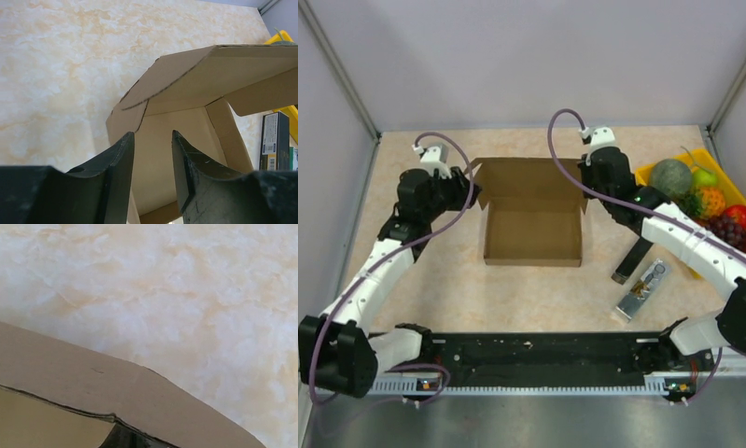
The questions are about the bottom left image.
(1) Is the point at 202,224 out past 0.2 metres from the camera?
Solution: Yes
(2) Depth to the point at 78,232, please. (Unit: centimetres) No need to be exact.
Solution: About 42 centimetres
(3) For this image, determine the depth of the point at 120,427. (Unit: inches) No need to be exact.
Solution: About 5 inches
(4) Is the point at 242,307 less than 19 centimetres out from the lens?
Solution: No
